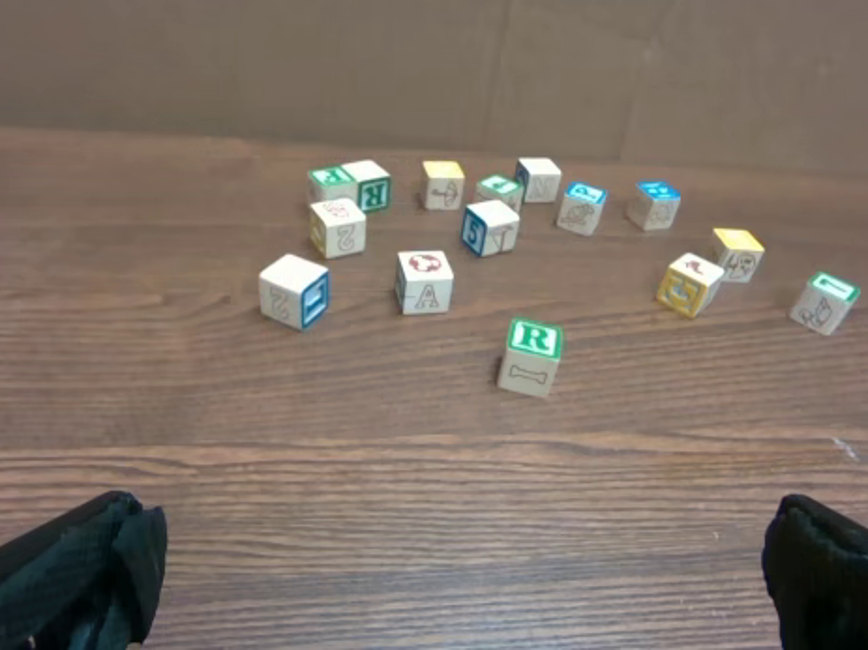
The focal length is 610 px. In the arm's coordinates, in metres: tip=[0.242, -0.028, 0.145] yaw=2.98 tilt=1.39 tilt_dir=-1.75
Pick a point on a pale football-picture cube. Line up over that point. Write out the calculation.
Pale football-picture cube: pixel (422, 274)
Going straight down, the gripper lands: below the image
Offset right in the image ≈ 0.003 m
Offset up in the image ≈ 0.262 m
Image right, in the arm's axes = (cos(yaw), sin(yaw)) = (cos(2.98), sin(2.98)) = (-0.987, 0.161)
Image up, in the arm's axes = (-sin(yaw), cos(yaw)) = (-0.161, -0.987)
Move = offset right × image right + offset up × image up = 0.003 × (-0.987, 0.161) + 0.262 × (-0.161, -0.987) = (-0.045, -0.258) m
Goal = tip + move = (0.242, -0.028) + (-0.045, -0.258) = (0.197, -0.286) m
Distance to move = √((-0.045)² + (-0.258)²) = 0.262 m
Lined up already (within 0.02 m)? 0.262 ≥ 0.02, so no
